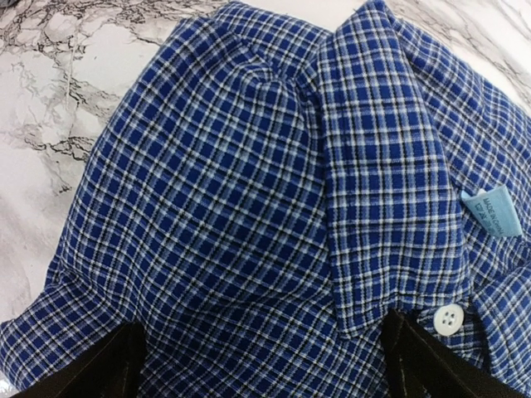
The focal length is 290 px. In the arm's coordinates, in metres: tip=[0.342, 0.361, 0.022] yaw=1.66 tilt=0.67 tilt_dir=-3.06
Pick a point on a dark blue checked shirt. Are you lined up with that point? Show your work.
Dark blue checked shirt: pixel (279, 172)
Spot straight below the gripper: (261, 341)
Error right in the image ≈ 0.005 m
Error up in the image ≈ 0.058 m
Image right, in the arm's axes = (cos(yaw), sin(yaw)) = (cos(1.66), sin(1.66)) = (-0.089, 0.996)
Image up, in the arm's axes = (-sin(yaw), cos(yaw)) = (-0.996, -0.089)
Move = error right * image right + error up * image up = 0.005 * (-0.089, 0.996) + 0.058 * (-0.996, -0.089) = (-0.058, 0.000) m
New position = tip + move = (0.342, 0.361) + (-0.058, 0.000) = (0.284, 0.361) m
Distance to move = sqrt((-0.058)^2 + 0.000^2) = 0.058 m
Lined up (within 0.02 m)? 0.058 >= 0.02, so no
